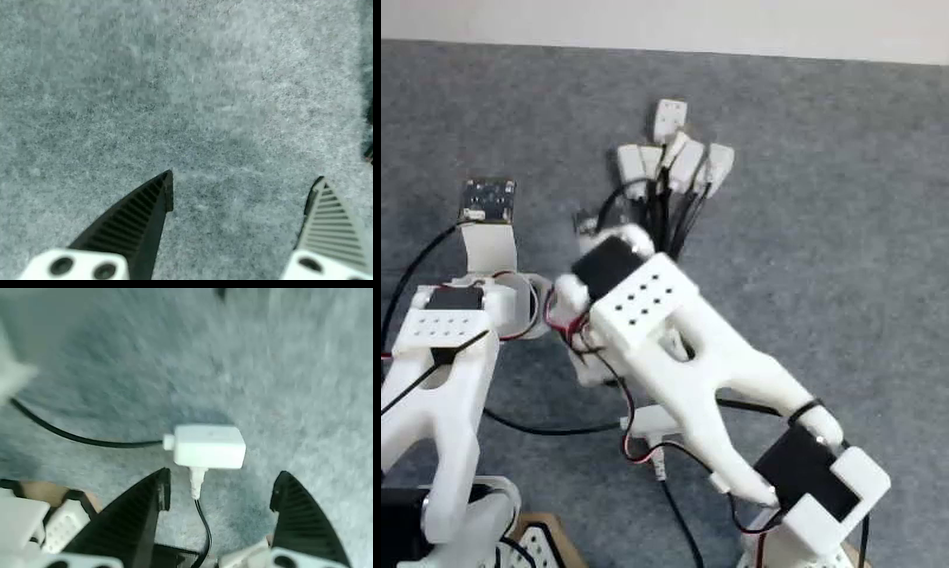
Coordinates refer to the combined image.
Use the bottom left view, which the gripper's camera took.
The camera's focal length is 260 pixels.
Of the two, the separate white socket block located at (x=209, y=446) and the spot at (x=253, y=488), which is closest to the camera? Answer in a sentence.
Between the spot at (x=253, y=488) and the separate white socket block located at (x=209, y=446), the nearer to the camera turns out to be the separate white socket block located at (x=209, y=446).
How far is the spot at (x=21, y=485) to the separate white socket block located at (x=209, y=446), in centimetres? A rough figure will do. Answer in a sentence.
The direct distance between the spot at (x=21, y=485) and the separate white socket block located at (x=209, y=446) works out to 16 cm.
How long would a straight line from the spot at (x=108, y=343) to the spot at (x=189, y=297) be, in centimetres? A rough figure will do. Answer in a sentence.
The spot at (x=108, y=343) and the spot at (x=189, y=297) sit about 6 cm from each other.
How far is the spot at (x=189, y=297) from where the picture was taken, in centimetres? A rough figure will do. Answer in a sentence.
The distance from the camera to the spot at (x=189, y=297) is 15 cm.
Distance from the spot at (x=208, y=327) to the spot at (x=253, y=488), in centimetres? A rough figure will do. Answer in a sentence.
As the crow flies, the spot at (x=253, y=488) to the spot at (x=208, y=327) is 14 cm.
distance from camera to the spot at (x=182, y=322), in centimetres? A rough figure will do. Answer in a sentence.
The spot at (x=182, y=322) sits 16 cm from the camera.
